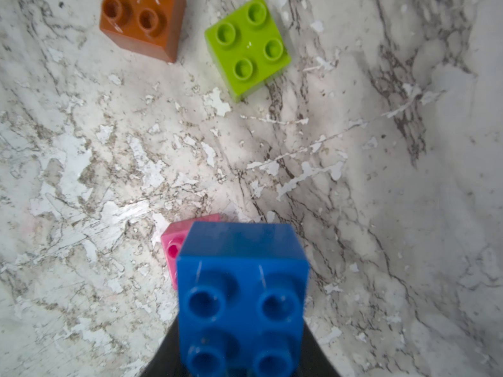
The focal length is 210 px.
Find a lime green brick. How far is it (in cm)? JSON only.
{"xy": [249, 53], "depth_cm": 10.4}
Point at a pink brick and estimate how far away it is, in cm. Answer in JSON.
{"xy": [178, 232], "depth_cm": 11.7}
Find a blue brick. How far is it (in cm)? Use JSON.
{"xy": [242, 263], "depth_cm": 5.8}
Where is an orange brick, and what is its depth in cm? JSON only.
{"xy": [140, 20], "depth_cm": 9.7}
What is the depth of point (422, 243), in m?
0.141
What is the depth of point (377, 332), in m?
0.151
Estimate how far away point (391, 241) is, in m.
0.140
